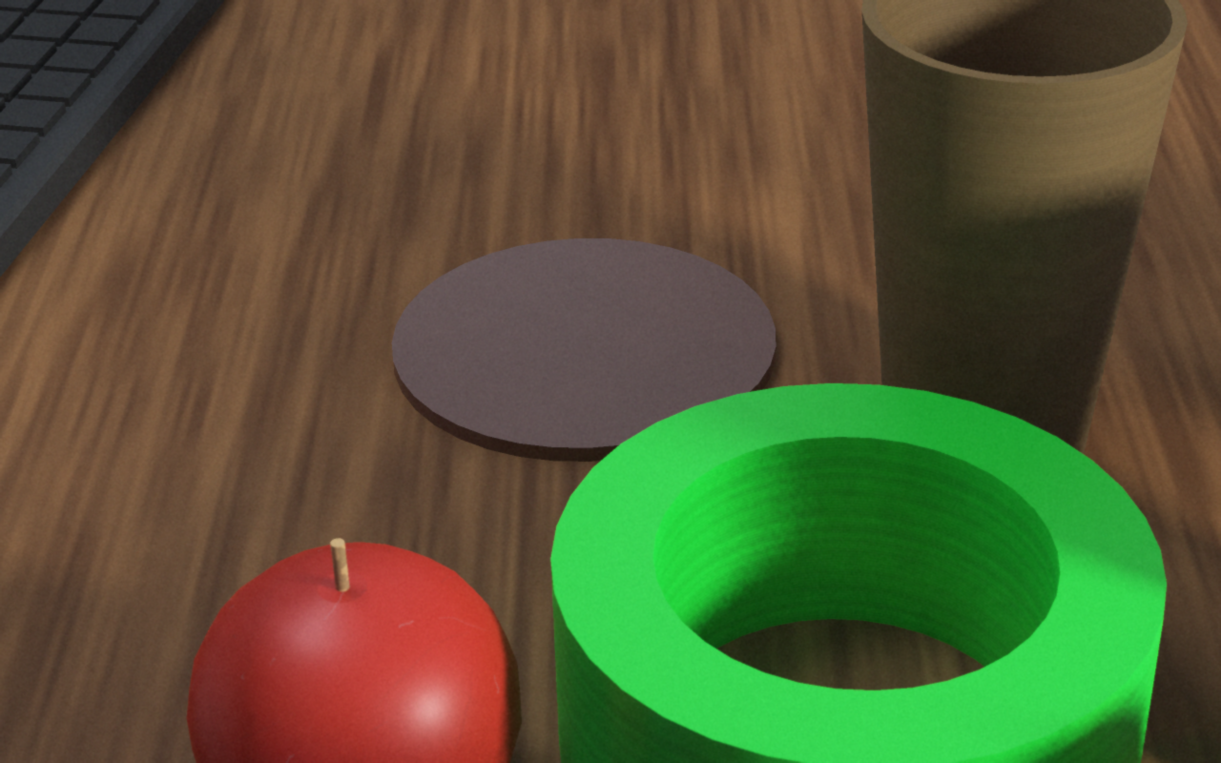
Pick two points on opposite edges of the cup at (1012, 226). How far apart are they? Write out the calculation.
Real size ~ 5.6 cm
Edges: (874, 226), (1137, 226)
Size in the image = 1137 - 874 = 263 px
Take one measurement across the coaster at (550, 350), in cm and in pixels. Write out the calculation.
Real size ~ 9.6 cm
Edges: (392, 350), (775, 350)
Size in the image = 775 - 392 = 383 px
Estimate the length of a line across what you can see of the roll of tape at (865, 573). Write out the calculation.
Real size ~ 11.4 cm
Edges: (551, 573), (1164, 573)
Size in the image = 1164 - 551 = 613 px
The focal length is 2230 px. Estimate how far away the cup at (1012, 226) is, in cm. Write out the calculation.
Distance = focal length * real size / size in the image = 2230 * 5.6 / 263 = 47.5 cm
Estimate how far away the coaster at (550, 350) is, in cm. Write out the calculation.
Distance = focal length * real size / size in the image = 2230 * 9.6 / 383 = 55.9 cm
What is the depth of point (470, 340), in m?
0.563
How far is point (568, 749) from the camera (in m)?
0.425
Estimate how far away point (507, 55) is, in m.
0.708
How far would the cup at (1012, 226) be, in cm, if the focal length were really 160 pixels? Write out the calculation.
Distance = focal length * real size / size in the image = 160 * 5.6 / 263 = 3.4 cm
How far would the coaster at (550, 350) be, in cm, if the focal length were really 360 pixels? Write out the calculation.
Distance = focal length * real size / size in the image = 360 * 9.6 / 383 = 9.0 cm
